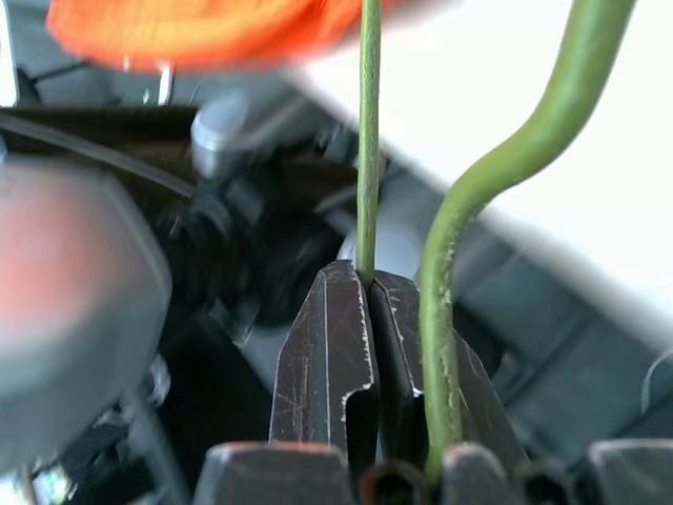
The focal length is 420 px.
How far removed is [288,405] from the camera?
6.2cm

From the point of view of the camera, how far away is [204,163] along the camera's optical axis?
0.375 metres

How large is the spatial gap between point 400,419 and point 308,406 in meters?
0.013

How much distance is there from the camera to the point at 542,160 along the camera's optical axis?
4.8cm

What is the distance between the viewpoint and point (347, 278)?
2.98 inches

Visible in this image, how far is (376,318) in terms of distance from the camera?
0.232 feet

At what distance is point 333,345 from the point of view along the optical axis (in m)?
0.061

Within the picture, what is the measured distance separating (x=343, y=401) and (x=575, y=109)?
4.4 cm

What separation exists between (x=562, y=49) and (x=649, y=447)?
48 millimetres

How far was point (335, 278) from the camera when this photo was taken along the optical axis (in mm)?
76

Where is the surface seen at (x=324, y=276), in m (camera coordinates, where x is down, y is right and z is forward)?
(0.004, -0.001, 0.078)

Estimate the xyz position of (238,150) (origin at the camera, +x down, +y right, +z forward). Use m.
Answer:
(-0.092, -0.085, 0.378)

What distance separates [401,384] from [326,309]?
17mm

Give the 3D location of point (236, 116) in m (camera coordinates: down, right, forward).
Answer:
(-0.134, -0.094, 0.409)

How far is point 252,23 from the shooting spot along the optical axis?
0.627ft

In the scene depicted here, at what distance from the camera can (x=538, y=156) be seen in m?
0.048

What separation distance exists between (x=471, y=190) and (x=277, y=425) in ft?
0.142
